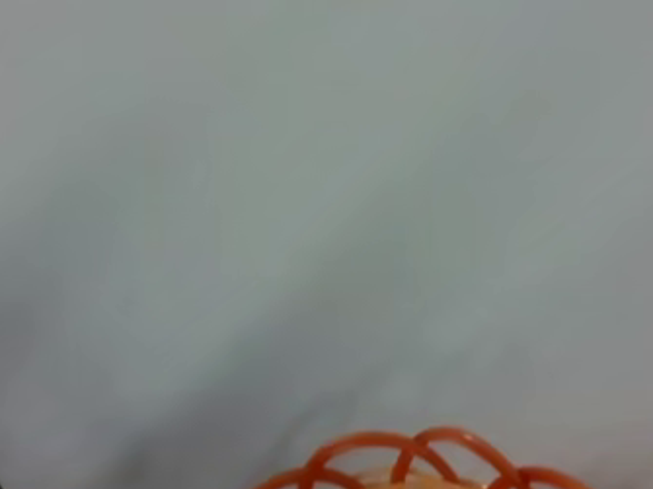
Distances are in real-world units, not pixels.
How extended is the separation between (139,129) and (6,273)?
0.08 metres

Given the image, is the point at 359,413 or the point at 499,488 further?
the point at 359,413

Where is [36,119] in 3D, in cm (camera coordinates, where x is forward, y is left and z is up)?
(49.8, 12.4, 5.3)

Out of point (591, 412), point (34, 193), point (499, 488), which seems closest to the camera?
point (499, 488)

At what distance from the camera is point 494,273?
355 millimetres

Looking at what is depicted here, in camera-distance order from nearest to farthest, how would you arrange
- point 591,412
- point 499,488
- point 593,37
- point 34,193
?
point 499,488
point 591,412
point 593,37
point 34,193

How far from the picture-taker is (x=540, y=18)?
395 millimetres

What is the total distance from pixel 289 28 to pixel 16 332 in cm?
15.5

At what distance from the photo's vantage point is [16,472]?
405mm

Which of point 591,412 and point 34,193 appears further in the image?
point 34,193

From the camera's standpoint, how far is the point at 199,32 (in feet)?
1.56

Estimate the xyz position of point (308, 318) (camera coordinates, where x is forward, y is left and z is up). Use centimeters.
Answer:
(37.9, 0.6, -2.4)

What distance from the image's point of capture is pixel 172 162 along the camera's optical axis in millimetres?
445

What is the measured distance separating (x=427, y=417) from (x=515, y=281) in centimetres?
4.8

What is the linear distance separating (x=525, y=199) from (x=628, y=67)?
53 mm

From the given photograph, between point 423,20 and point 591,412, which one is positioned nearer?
point 591,412

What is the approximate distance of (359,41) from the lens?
43.0 cm

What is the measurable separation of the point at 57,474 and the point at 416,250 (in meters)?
0.14

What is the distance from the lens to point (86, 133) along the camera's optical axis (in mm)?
477

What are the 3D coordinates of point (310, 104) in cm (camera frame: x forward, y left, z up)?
(42.7, 0.6, 5.1)

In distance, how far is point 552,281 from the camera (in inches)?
13.57

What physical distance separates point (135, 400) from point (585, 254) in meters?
0.16

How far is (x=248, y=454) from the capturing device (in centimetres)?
36.4
